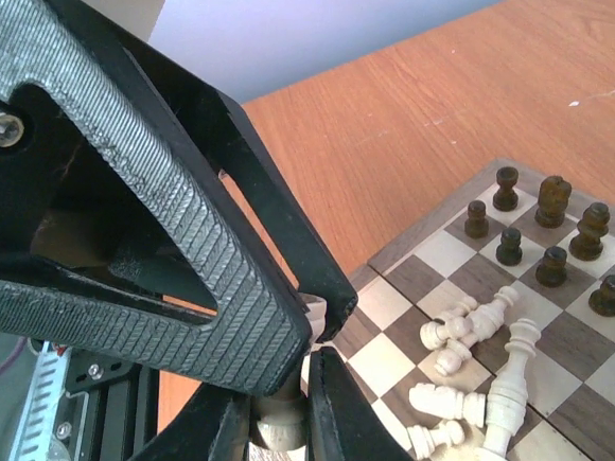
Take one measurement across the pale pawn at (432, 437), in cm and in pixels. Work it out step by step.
Physical span ≈ 2.7 cm
Endpoints: (412, 444), (461, 428)
Span in the image = √((461 - 412)² + (444 - 428)²) = 52 px
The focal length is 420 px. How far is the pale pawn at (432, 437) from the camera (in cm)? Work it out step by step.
Depth = focal length × physical span / span in the image = 420 × 2.7 / 52 = 21.8 cm
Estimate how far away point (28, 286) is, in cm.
7.3
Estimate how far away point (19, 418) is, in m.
0.363
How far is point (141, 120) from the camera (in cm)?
6.7
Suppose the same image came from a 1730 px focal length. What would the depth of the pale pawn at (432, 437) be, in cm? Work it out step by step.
Depth = focal length × physical span / span in the image = 1730 × 2.7 / 52 = 89.8 cm
